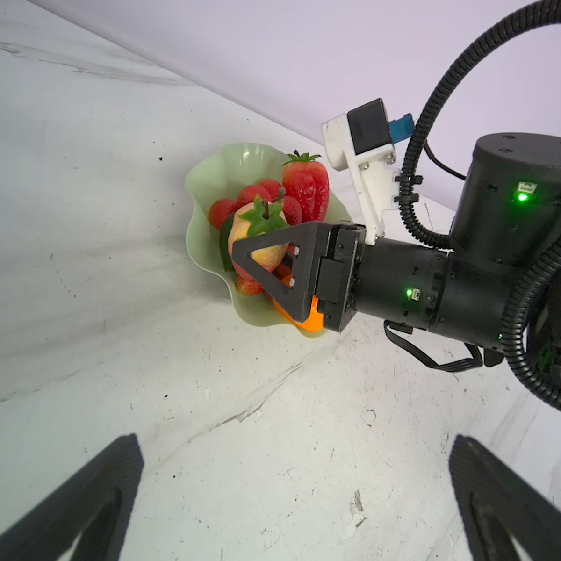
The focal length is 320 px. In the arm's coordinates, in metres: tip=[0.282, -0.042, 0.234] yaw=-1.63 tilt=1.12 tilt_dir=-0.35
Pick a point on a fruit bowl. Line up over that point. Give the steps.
Fruit bowl: at (242, 164)
Going straight down, the gripper lands at: (155, 483)
Error right in the image ≈ 0.022 m
Error up in the image ≈ 0.313 m
Image right, in the arm's axes = (cos(yaw), sin(yaw)) = (cos(-1.63), sin(-1.63)) = (-0.059, -0.998)
Image up, in the arm's axes = (-sin(yaw), cos(yaw)) = (0.998, -0.059)
Move = error right × image right + error up × image up = 0.022 × (-0.059, -0.998) + 0.313 × (0.998, -0.059) = (0.311, -0.040) m
New position = tip + move = (0.282, -0.042) + (0.311, -0.040) = (0.593, -0.082) m
Distance to move = √(0.311² + (-0.040)²) = 0.314 m
Lined up to begin with (within 0.02 m)? 0.314 ≥ 0.02, so no
